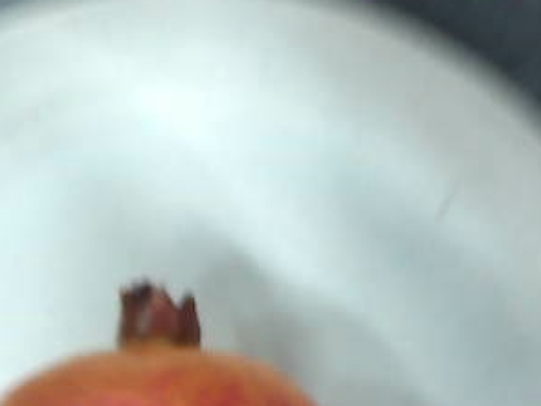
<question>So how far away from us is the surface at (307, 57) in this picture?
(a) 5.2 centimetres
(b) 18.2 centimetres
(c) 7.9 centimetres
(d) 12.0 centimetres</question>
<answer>(b)</answer>
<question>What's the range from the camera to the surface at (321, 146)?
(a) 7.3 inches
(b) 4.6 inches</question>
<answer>(a)</answer>
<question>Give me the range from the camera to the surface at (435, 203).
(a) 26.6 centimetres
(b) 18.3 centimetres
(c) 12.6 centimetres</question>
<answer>(b)</answer>
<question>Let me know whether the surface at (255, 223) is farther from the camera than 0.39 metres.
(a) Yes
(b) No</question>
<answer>(b)</answer>
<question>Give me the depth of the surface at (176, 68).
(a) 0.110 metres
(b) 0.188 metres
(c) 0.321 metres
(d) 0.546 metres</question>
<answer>(b)</answer>
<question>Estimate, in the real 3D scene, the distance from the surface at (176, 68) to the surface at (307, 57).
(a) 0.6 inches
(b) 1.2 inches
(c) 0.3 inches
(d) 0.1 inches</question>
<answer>(b)</answer>
